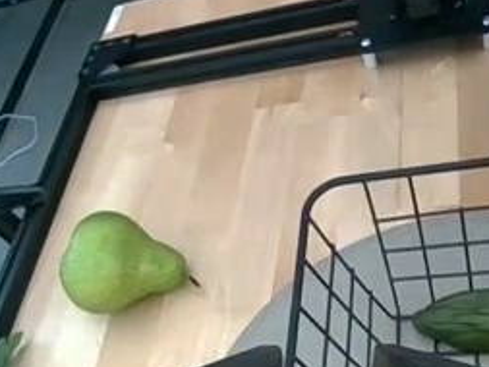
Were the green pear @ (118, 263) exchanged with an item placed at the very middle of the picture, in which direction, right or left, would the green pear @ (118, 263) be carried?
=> right
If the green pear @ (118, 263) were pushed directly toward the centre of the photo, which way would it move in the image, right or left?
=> right
